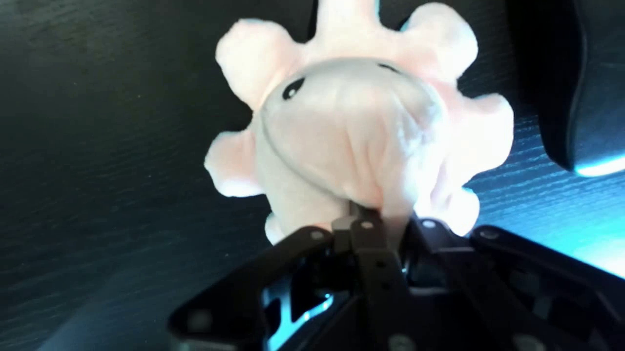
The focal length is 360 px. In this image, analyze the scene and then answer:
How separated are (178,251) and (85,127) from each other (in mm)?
102

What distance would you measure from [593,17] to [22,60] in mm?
298

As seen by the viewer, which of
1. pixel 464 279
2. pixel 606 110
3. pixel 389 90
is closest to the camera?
pixel 464 279

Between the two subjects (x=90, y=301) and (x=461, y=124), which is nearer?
(x=461, y=124)

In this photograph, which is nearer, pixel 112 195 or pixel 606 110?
pixel 606 110

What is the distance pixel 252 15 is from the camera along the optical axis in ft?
0.65

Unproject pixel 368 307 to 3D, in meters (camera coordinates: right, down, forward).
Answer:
(0.012, 0.029, 0.079)

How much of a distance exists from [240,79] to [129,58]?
0.08 metres

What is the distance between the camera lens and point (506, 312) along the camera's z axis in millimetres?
77

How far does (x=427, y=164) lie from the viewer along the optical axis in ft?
0.47

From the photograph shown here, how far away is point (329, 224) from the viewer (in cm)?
14.5

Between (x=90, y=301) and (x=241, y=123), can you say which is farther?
(x=90, y=301)

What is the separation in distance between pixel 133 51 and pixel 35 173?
10.3cm

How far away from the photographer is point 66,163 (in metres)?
0.22

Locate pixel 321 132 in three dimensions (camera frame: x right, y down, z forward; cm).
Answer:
(0.2, -1.8, 14.4)

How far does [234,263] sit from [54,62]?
17.0 cm

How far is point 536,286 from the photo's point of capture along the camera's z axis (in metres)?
0.11

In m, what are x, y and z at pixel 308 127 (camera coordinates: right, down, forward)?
(-0.003, -0.020, 0.145)

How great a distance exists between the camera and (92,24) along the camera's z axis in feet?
0.64

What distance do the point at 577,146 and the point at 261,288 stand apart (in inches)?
8.07

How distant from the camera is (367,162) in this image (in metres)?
0.14

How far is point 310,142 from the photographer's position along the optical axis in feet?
0.47

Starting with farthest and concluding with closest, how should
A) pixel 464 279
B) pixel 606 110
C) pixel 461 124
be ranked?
pixel 606 110
pixel 461 124
pixel 464 279
